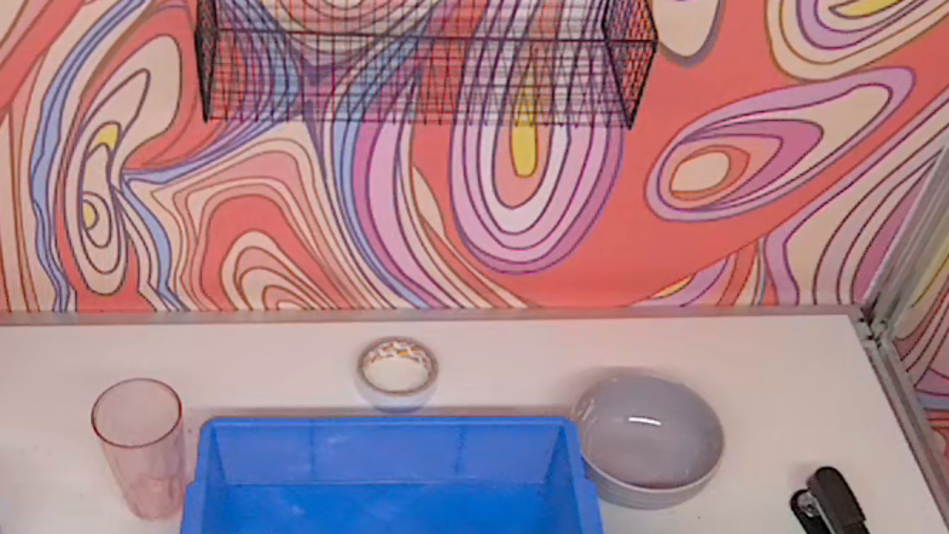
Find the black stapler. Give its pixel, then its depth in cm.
(828, 509), 101.1 cm
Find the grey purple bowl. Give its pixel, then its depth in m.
(660, 439), 1.100 m
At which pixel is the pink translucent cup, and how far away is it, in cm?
(138, 422), 97.0 cm
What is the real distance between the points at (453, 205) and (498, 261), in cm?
10.3
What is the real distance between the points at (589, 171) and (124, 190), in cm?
51.4
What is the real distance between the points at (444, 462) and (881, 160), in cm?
59.1
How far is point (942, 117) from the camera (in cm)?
110.1
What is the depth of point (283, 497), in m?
1.07
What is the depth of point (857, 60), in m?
1.05
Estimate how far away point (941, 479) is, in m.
1.15
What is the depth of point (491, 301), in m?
1.28
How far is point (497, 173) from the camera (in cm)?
114.7
